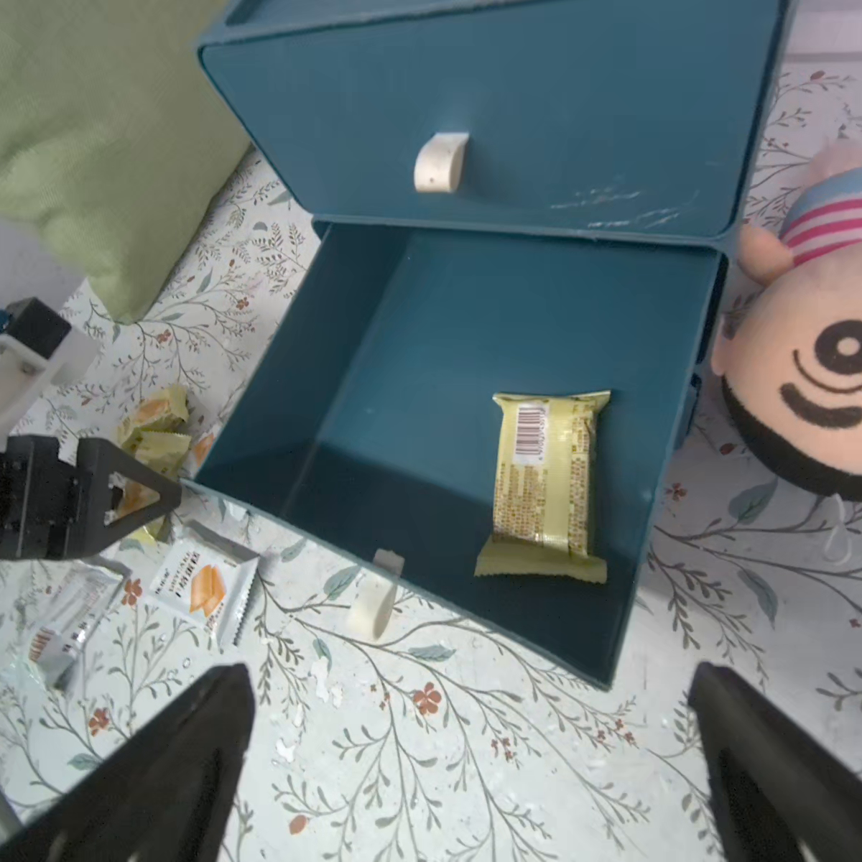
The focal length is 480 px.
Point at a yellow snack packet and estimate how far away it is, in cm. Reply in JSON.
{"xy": [540, 543], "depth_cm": 20.6}
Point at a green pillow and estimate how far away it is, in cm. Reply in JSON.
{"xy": [61, 103], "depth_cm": 40.7}
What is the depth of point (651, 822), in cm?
22.2
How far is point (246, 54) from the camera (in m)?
0.168
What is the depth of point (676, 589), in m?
0.259
